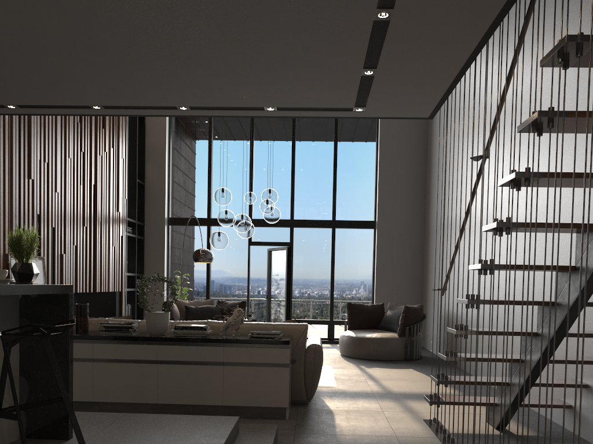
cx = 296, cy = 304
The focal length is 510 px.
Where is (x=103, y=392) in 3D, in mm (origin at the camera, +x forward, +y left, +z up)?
(4455, 1692, -774)

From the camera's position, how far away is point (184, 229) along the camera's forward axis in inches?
416

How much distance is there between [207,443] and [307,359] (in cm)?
197

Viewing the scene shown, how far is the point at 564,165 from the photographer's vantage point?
175 inches

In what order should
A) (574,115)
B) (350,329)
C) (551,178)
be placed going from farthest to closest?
(350,329), (551,178), (574,115)

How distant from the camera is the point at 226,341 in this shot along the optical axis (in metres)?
4.39

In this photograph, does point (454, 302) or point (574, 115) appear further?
point (454, 302)

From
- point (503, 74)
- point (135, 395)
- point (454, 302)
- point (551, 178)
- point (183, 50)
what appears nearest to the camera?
point (551, 178)

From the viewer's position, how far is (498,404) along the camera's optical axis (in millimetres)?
4207

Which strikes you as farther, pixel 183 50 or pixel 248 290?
pixel 248 290

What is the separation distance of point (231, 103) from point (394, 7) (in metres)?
1.79

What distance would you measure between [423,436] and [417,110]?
266 cm

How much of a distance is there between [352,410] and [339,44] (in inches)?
123

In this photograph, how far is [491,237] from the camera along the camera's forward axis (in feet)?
20.6

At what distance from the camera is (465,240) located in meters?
7.35

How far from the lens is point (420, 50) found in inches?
123

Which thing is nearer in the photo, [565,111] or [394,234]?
[565,111]

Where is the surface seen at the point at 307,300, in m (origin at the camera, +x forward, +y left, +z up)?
(10.52, -0.22, 0.08)

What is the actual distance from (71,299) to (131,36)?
1.61 meters

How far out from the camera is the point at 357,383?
20.2 feet

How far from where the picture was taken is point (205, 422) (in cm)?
341

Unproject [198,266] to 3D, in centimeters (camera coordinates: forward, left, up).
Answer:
(1057, 204, 79)

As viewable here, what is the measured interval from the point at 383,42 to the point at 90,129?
5.71 meters
